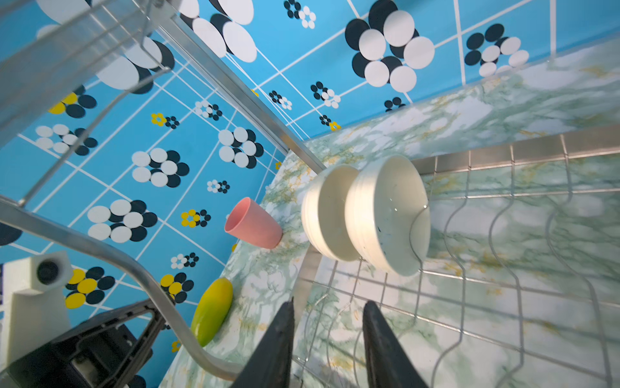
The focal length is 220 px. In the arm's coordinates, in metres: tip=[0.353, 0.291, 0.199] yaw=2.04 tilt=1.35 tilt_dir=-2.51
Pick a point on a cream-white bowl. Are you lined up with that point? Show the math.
Cream-white bowl: at (390, 249)
Where the gripper would land if lowered vertically: (446, 383)
Error right in the image ≈ 0.004 m
Error up in the image ≈ 0.085 m
Image right, in the arm's axes = (cos(yaw), sin(yaw)) = (cos(2.04), sin(2.04)) = (-0.452, 0.892)
Image up, in the arm's axes = (-sin(yaw), cos(yaw)) = (-0.892, -0.452)
Move = error right × image right + error up × image up = 0.004 × (-0.452, 0.892) + 0.085 × (-0.892, -0.452) = (-0.078, -0.035) m
New position = tip + move = (0.353, 0.291) + (-0.078, -0.035) = (0.275, 0.256) m
Length of the move = √((-0.078)² + (-0.035)²) = 0.085 m
Lined up (within 0.02 m)? 0.085 ≥ 0.02, so no
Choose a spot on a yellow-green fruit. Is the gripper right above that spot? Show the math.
Yellow-green fruit: at (216, 301)
Where the gripper would land if lowered vertically: (446, 383)
Error right in the image ≈ -0.390 m
Error up in the image ≈ 0.148 m
Image right, in the arm's axes = (cos(yaw), sin(yaw)) = (cos(2.04), sin(2.04)) = (-0.452, 0.892)
Image up, in the arm's axes = (-sin(yaw), cos(yaw)) = (-0.892, -0.452)
Move = error right × image right + error up × image up = -0.390 × (-0.452, 0.892) + 0.148 × (-0.892, -0.452) = (0.044, -0.415) m
New position = tip + move = (0.353, 0.291) + (0.044, -0.415) = (0.397, -0.124) m
Length of the move = √(0.044² + (-0.415)²) = 0.417 m
Lined up (within 0.02 m)? 0.417 ≥ 0.02, so no
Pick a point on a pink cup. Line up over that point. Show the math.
Pink cup: at (250, 224)
Where the gripper would land if lowered vertically: (446, 383)
Error right in the image ≈ -0.262 m
Error up in the image ≈ 0.244 m
Image right, in the arm's axes = (cos(yaw), sin(yaw)) = (cos(2.04), sin(2.04)) = (-0.452, 0.892)
Image up, in the arm's axes = (-sin(yaw), cos(yaw)) = (-0.892, -0.452)
Move = error right × image right + error up × image up = -0.262 × (-0.452, 0.892) + 0.244 × (-0.892, -0.452) = (-0.099, -0.344) m
New position = tip + move = (0.353, 0.291) + (-0.099, -0.344) = (0.254, -0.053) m
Length of the move = √((-0.099)² + (-0.344)²) = 0.358 m
Already lined up (within 0.02 m)? 0.358 ≥ 0.02, so no
